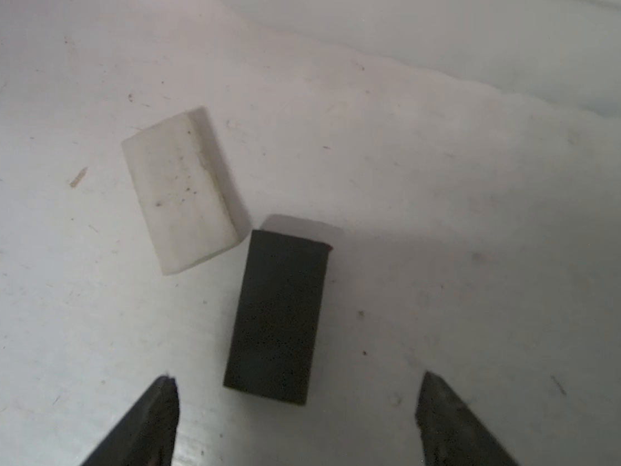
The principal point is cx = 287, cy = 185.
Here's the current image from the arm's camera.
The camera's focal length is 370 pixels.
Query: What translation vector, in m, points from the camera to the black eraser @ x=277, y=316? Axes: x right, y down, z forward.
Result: (-0.005, 0.037, 0.112)
